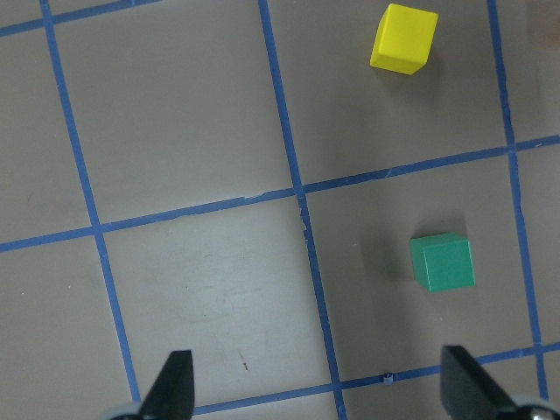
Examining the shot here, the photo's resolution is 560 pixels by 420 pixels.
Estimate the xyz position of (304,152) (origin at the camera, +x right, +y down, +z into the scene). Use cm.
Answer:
(2.6, -6.7, 45.8)

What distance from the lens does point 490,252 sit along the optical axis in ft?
1.53

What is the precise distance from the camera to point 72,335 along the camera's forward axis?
486 millimetres

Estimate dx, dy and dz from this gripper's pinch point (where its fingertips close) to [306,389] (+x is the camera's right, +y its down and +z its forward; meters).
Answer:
(0.017, 0.157, 0.327)

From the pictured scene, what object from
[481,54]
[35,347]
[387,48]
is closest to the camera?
[387,48]

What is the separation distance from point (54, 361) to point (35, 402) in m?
0.06

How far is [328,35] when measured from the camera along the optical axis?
44.5 centimetres

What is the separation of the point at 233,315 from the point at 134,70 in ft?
0.99

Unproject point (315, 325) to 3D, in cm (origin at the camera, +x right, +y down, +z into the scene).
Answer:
(3.9, 13.5, 47.9)

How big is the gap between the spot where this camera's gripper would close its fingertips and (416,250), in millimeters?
316

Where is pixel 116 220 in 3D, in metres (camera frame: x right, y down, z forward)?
(-0.192, 0.010, 0.470)

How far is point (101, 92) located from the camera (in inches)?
17.94

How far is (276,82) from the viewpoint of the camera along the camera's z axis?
45.1 cm

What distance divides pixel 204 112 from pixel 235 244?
0.506 feet

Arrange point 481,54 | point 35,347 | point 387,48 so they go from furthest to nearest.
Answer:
1. point 35,347
2. point 481,54
3. point 387,48

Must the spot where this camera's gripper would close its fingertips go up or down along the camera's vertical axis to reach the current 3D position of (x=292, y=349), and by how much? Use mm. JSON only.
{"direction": "down", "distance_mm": 107}

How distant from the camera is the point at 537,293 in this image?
47.0 centimetres

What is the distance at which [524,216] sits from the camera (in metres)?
0.46

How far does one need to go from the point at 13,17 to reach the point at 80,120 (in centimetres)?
13.4

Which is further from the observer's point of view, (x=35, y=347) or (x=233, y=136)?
(x=35, y=347)

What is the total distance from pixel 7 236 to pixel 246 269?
0.28 m

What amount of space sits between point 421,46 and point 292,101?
142 mm

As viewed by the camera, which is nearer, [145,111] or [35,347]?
[145,111]

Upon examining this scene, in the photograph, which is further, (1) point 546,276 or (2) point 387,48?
(1) point 546,276

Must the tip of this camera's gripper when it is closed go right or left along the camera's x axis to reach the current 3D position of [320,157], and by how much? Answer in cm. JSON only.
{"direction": "right", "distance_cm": 3.1}

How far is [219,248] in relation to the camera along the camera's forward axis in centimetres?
47.2

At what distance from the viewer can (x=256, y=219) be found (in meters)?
0.47
